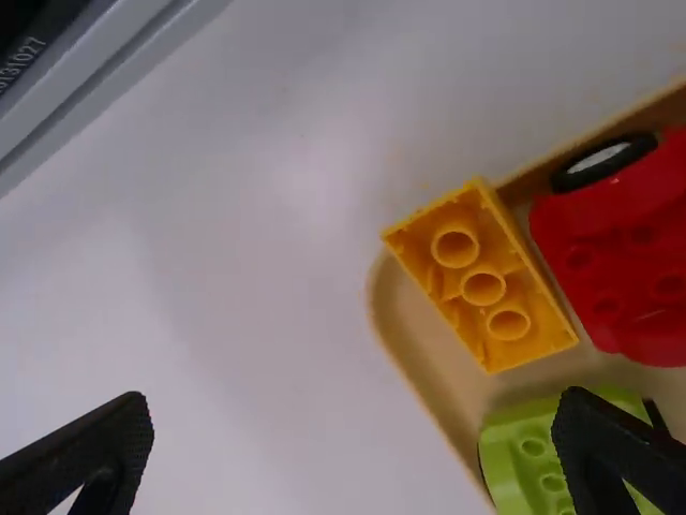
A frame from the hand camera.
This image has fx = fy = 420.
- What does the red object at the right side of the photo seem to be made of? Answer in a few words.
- Shiny plastic
- Tell me how far into the scene the point at <197, 260> sits, measured from the camera. Answer in cm. Roughly is fine.
- 19 cm
- what is distance of the tray at <404, 320> to the camera
Answer in cm. Roughly is fine.
- 16 cm
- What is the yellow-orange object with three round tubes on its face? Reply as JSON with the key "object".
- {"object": "toy building brick"}
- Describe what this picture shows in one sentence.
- A gripper's dark fingers reach in over a white surface, where a shallow tan tray holds a yellow toy brick, a red toy with a black wheel and a light green toy piece.
